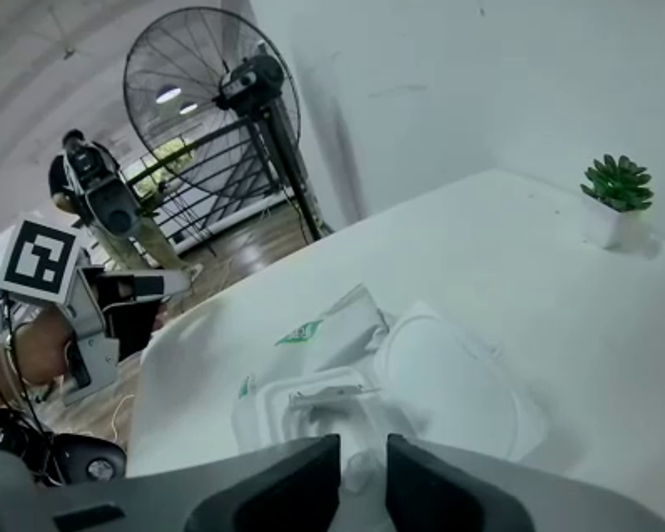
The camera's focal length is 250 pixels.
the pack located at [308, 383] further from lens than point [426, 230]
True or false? False
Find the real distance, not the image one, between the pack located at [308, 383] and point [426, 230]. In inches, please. Around 8.8 inches
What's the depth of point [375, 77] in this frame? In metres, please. Around 0.586 metres
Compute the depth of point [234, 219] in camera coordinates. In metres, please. Around 2.910 metres
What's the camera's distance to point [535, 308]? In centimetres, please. Around 15.4 centimetres
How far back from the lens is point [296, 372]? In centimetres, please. Around 14.2 centimetres
